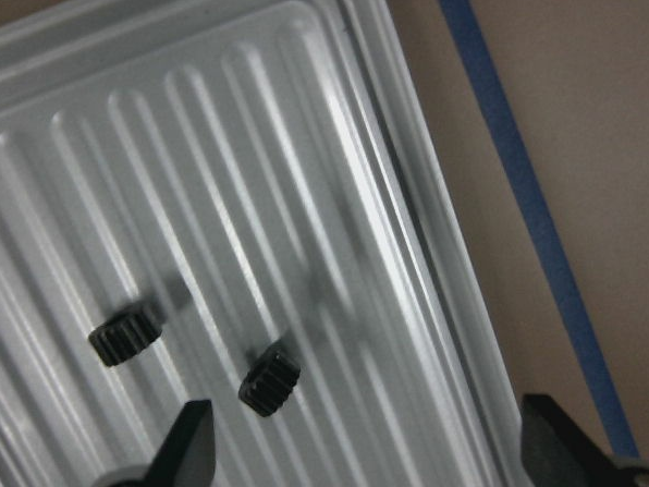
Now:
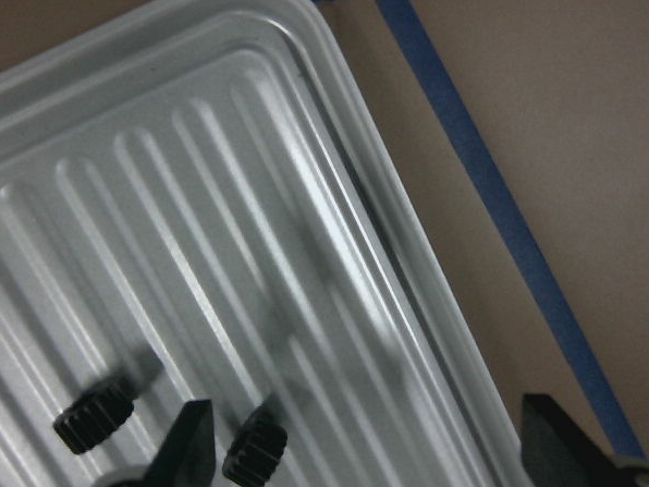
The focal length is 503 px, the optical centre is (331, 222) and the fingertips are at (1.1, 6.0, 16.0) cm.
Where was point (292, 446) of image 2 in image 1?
[302, 381]
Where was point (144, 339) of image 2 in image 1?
[176, 268]
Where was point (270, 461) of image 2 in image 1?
[284, 389]
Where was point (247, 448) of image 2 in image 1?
[264, 375]
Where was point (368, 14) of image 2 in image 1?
out of view
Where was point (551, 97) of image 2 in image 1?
[580, 73]
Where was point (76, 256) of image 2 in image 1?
[120, 184]
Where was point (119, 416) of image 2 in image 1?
[150, 335]
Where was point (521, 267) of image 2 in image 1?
[533, 234]
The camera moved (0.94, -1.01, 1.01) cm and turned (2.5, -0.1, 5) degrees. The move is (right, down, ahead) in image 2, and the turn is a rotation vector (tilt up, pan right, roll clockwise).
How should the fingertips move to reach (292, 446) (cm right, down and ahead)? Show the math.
Same point in image 1: (302, 381)
Lens distortion: small
With the camera's turn undone = (302, 381) rotated by (-2.5, 0.1, -5) degrees = (318, 407)
Shift in y = 407 - 446 = -39 px
Pixels from centre = 407 - 222 = 185 px
Depth = (focal length * move down - pixels from centre * move ahead) / shift = (503 * (-1.01) - 185 * 1.01) / (-39) = (-508.03 - 186.85) / (-39) = -694.88 / (-39) = 17.8 cm
Right of the camera = (x - centre x) * depth / focal length = (292 - 331) * 17.8 / 503 = -1.4 cm
Down from the camera = (y - centre y) * depth / focal length = (446 - 222) * 17.8 / 503 = 7.9 cm
Offset = (right, down, depth) - fingertips = (-1.4, 7.9, 17.8) - (1.1, 6.0, 16.0) = (-2.5, 1.9, 1.8) cm
Between the fingers? no
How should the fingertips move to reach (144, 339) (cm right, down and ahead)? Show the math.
Same point in image 1: (176, 268)
Lens distortion: small
With the camera's turn undone = (176, 268) rotated by (-2.5, 0.1, -5) degrees = (182, 304)
Shift in x = 182 - 144 = 38 px
Pixels from centre = 182 - 331 = -149 px
Depth = (focal length * move right - pixels from centre * move ahead) / shift = (503 * 0.94 - (-149) * 1.01) / 38 = (472.82 - (-150.49)) / 38 = 623.31 / 38 = 16.4 cm
Right of the camera = (x - centre x) * depth / focal length = (144 - 331) * 16.4 / 503 = -6.1 cm
Down from the camera = (y - centre y) * depth / focal length = (339 - 222) * 16.4 / 503 = 3.8 cm
Offset = (right, down, depth) - fingertips = (-6.1, 3.8, 16.4) - (1.1, 6.0, 16.0) = (-7.2, -2.2, 0.4) cm
Between the fingers? no
